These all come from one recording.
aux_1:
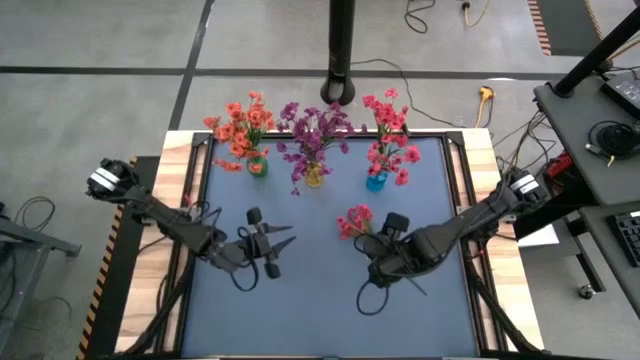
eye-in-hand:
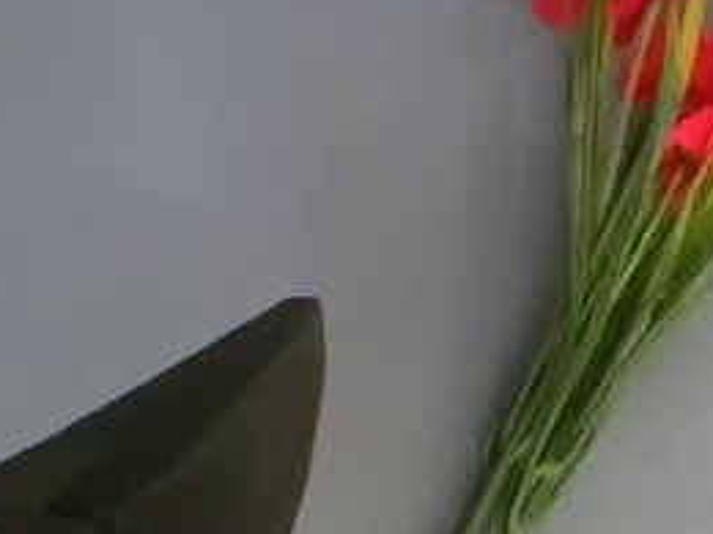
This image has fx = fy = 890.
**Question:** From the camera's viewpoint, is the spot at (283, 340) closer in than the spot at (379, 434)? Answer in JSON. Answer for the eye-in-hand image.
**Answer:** {"result": true}

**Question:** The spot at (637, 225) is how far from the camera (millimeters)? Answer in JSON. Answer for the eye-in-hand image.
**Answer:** {"result_mm": 210}

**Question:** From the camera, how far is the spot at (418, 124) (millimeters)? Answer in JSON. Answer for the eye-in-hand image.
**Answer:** {"result_mm": 229}

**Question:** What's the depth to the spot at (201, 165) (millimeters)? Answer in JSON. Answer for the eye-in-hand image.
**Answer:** {"result_mm": 224}

